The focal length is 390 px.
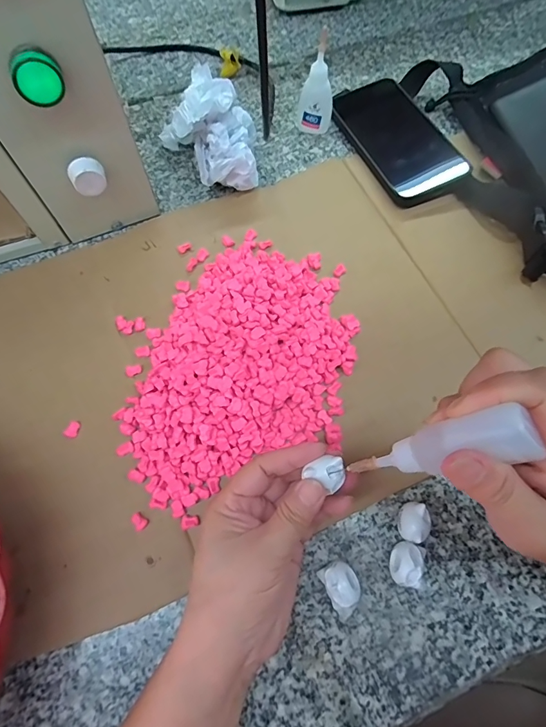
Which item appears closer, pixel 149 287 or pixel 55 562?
pixel 55 562

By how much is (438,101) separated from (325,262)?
25.4 centimetres

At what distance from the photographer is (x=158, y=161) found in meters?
0.405

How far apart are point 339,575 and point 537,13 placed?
716mm

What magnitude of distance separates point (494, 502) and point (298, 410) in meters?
0.148

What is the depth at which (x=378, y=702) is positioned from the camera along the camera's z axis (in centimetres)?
23.7

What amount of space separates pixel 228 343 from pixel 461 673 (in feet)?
0.849

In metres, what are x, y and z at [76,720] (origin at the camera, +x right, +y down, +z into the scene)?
(-0.117, 0.213, 0.232)

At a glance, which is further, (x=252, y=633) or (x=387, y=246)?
(x=387, y=246)

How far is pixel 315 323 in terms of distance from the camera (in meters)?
0.304

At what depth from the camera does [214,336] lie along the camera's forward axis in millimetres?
290

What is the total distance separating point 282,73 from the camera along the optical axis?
460 mm

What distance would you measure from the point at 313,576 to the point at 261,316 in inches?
7.31

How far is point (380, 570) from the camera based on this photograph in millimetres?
263

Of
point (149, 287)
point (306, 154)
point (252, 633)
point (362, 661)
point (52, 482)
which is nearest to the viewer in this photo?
point (252, 633)

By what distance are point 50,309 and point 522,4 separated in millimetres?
700

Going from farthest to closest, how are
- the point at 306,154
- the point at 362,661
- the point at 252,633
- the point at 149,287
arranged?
1. the point at 306,154
2. the point at 149,287
3. the point at 362,661
4. the point at 252,633

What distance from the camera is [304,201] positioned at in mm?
382

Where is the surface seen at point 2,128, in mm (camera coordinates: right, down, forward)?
(-181, -157, 260)

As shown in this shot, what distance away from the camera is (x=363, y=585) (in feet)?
0.853

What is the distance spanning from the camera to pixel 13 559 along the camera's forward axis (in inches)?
10.01

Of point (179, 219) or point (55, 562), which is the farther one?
point (179, 219)

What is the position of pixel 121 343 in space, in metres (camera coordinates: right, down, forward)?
(-0.125, -0.016, 0.321)
